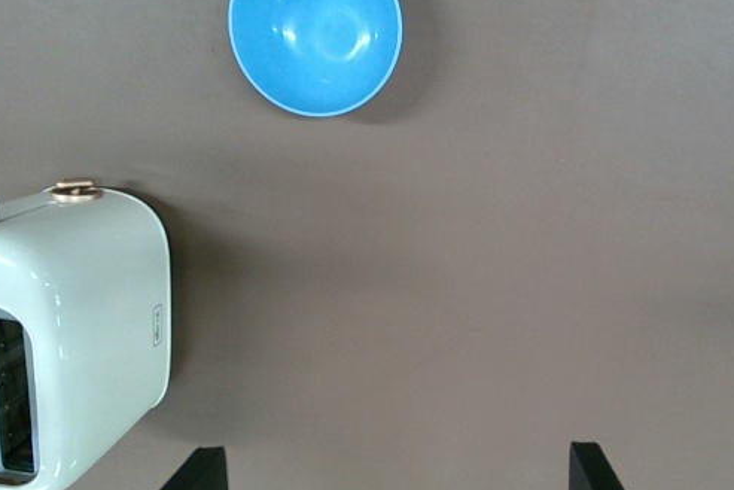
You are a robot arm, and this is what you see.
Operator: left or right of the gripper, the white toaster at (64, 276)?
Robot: Going by the photo, left.
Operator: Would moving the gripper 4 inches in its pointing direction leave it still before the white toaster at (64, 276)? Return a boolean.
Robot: True
